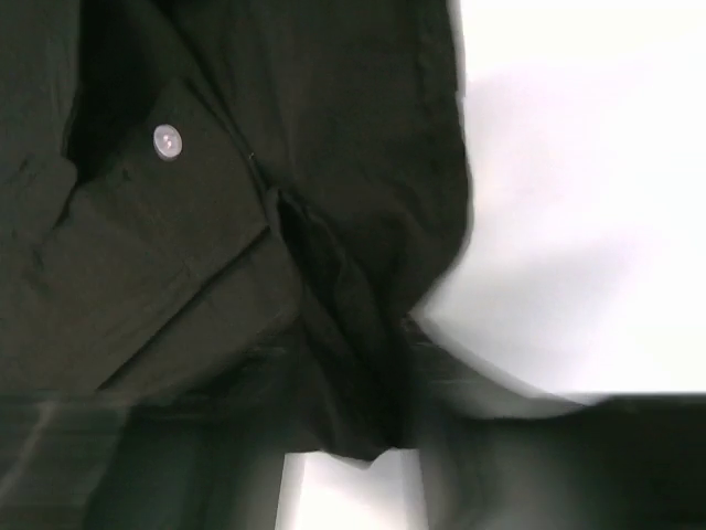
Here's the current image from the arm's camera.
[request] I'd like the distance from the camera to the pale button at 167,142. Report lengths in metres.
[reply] 0.166
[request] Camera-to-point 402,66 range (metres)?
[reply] 0.126
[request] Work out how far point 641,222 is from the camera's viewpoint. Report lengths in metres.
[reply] 0.112
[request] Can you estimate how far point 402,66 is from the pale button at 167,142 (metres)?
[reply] 0.096
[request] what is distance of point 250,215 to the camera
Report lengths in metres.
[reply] 0.157
